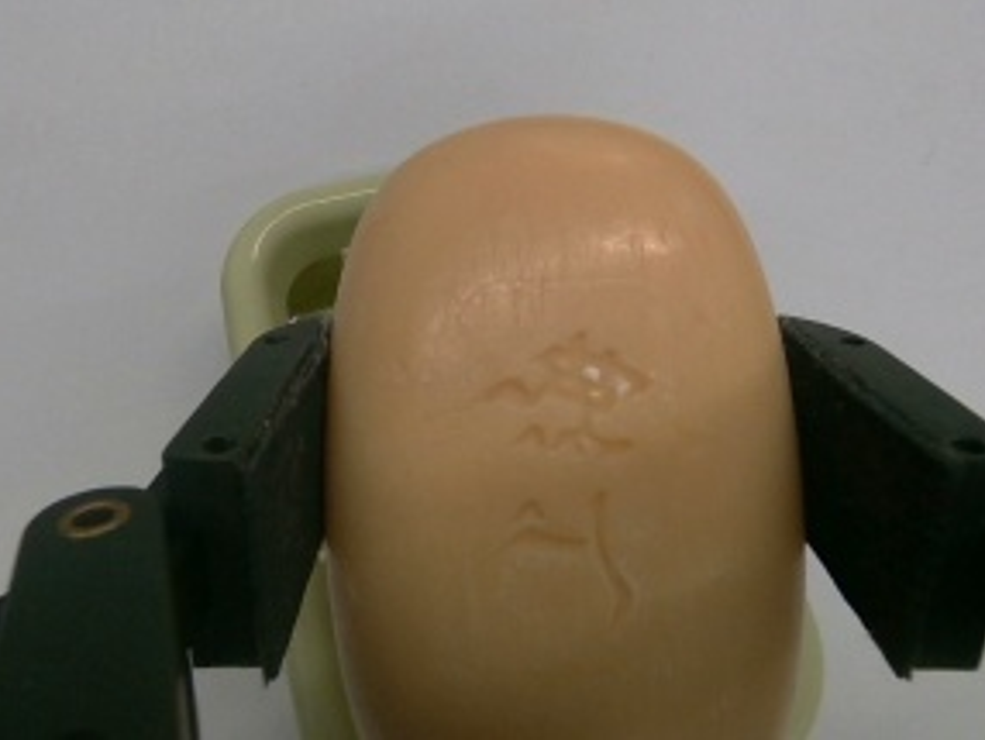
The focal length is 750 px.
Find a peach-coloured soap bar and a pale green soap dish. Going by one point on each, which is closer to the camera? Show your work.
Peach-coloured soap bar: at (569, 538), depth ≈ 7.3 cm
Pale green soap dish: at (284, 256), depth ≈ 14.8 cm
Compare the depths: 7.3 < 14.8
Closer: peach-coloured soap bar
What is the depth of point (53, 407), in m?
0.163
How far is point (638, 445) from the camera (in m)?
0.074
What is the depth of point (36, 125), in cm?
19.0
